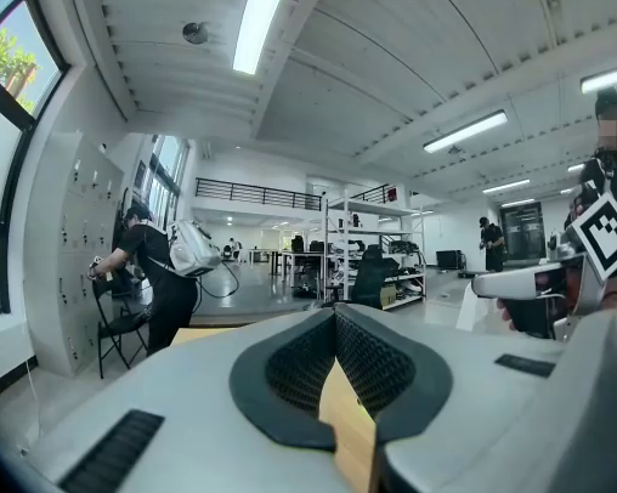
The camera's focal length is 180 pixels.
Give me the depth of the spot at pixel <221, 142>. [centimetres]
224.5 cm.
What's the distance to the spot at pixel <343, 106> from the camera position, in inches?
70.4 in.
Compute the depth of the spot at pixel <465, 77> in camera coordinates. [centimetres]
96.9 cm.
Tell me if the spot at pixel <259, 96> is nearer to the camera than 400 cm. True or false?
True.
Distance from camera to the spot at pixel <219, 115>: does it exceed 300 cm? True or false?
False.
